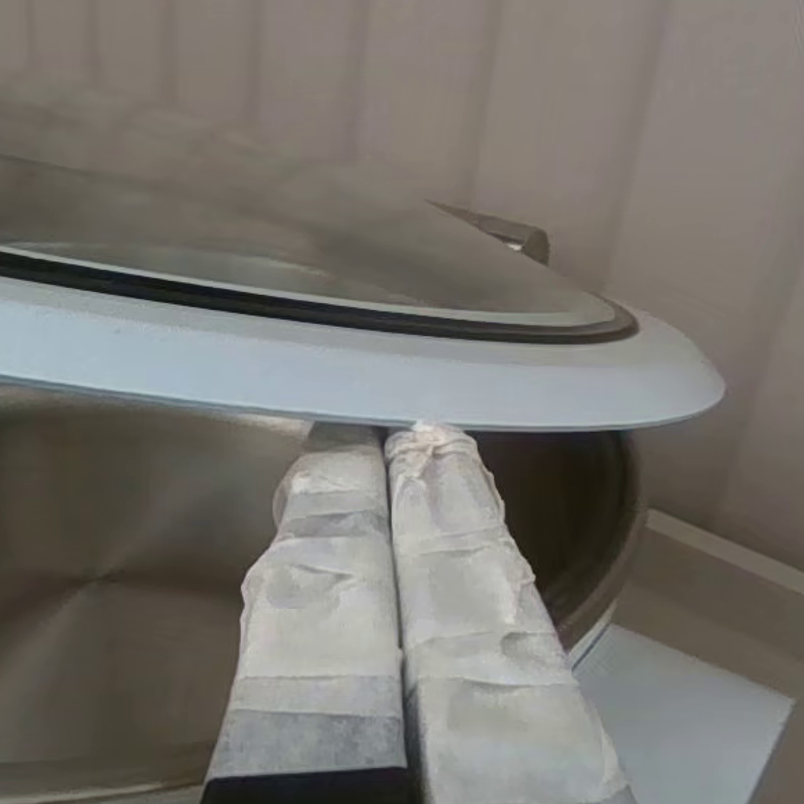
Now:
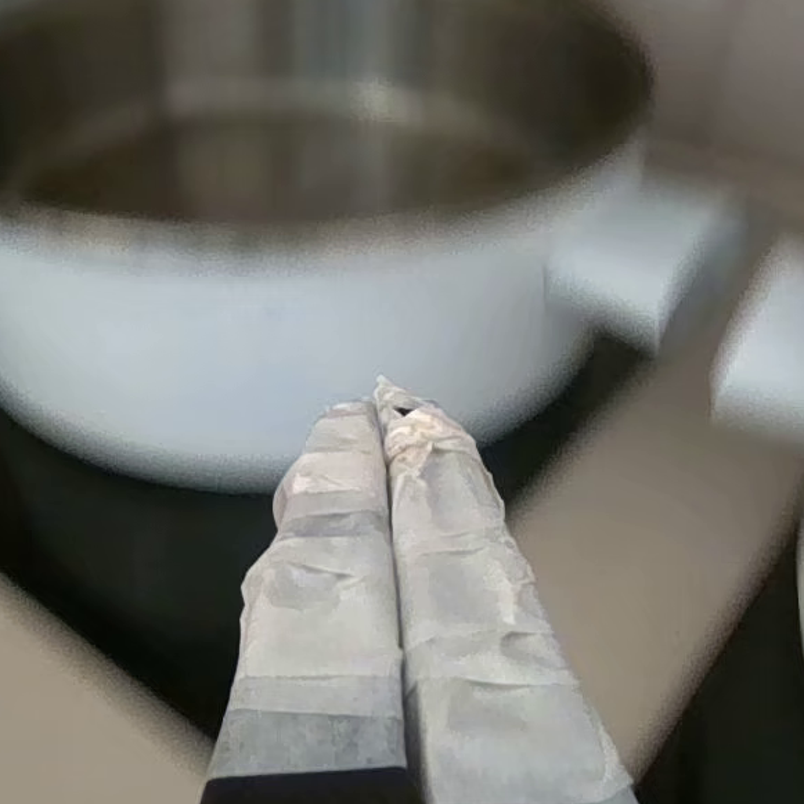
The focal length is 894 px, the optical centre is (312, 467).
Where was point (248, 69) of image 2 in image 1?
hidden
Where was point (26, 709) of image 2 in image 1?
out of view
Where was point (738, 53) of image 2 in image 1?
[750, 415]
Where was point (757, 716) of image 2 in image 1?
out of view
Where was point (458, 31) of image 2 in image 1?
hidden
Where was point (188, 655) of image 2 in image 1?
out of view
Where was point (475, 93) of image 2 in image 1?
hidden
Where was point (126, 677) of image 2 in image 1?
out of view
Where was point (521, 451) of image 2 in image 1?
out of view
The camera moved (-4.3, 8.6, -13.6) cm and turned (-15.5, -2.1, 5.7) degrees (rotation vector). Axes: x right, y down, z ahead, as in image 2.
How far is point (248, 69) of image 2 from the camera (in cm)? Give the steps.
Match in image 1: hidden, so can't triangulate
Depth by eye ≈ 52.0 cm
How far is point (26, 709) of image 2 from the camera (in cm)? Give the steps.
Match in image 1: out of view, so can't triangulate
Depth by eye ≈ 29.3 cm
